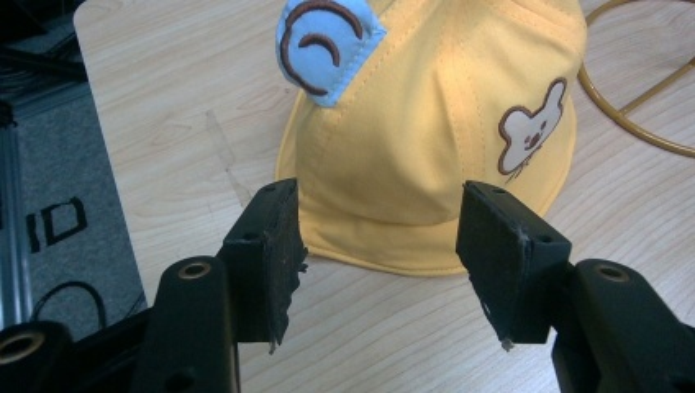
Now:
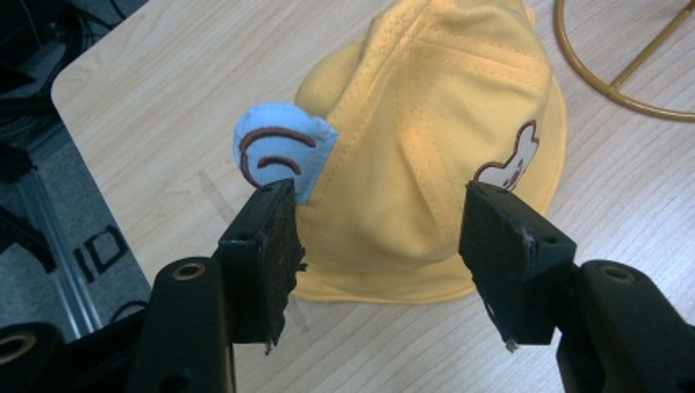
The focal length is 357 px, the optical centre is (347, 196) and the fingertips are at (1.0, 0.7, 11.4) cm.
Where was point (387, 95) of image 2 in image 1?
[438, 14]
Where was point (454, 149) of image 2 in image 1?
[488, 86]
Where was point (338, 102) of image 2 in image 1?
[392, 2]
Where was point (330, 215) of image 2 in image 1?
[354, 123]
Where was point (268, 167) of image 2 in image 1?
[309, 48]
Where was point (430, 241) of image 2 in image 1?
[446, 177]
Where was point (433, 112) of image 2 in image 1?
[473, 51]
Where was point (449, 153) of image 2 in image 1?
[483, 88]
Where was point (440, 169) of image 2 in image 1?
[471, 101]
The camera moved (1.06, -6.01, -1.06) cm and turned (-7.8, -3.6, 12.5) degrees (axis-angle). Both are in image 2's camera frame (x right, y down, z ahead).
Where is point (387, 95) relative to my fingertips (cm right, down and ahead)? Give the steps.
Same point in image 1: (438, 14)
Lens distortion: small
Corrected for the turn = (438, 14) rotated by (7.8, 3.6, -12.5) degrees = (420, -76)
Disparity in y = -76 - 95 = -171 px
Pixels from centre = -76 - 196 = -272 px
Depth = (focal length * move down - pixels from centre * move ahead) / disparity = (357 * (-6.01) - (-272) * (-1.06)) / (-171) = (-2145.57 - 288.32) / (-171) = -2433.89 / (-171) = 14.2 cm
Right of the camera = (x - centre x) * depth / focal length = (387 - 347) * 14.2 / 357 = 1.6 cm
Down from the camera = (y - centre y) * depth / focal length = (95 - 196) * 14.2 / 357 = -4.0 cm
Offset = (right, down, depth) - fingertips = (1.6, -4.0, 14.2) - (1.0, 0.7, 11.4) = (0.6, -4.7, 2.8) cm
Between the fingers? no
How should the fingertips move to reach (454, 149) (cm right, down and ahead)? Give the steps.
Same point in image 1: (488, 86)
Lens distortion: small
Corrected for the turn = (488, 86) rotated by (7.8, 3.6, -12.5) degrees = (489, -7)
Disparity in y = -7 - 149 = -156 px
Pixels from centre = -7 - 196 = -203 px
Depth = (focal length * move down - pixels from centre * move ahead) / disparity = (357 * (-6.01) - (-203) * (-1.06)) / (-156) = (-2145.57 - 215.18) / (-156) = -2360.75 / (-156) = 15.1 cm
Right of the camera = (x - centre x) * depth / focal length = (454 - 347) * 15.1 / 357 = 4.5 cm
Down from the camera = (y - centre y) * depth / focal length = (149 - 196) * 15.1 / 357 = -2.0 cm
Offset = (right, down, depth) - fingertips = (4.5, -2.0, 15.1) - (1.0, 0.7, 11.4) = (3.5, -2.7, 3.7) cm
Between the fingers? no
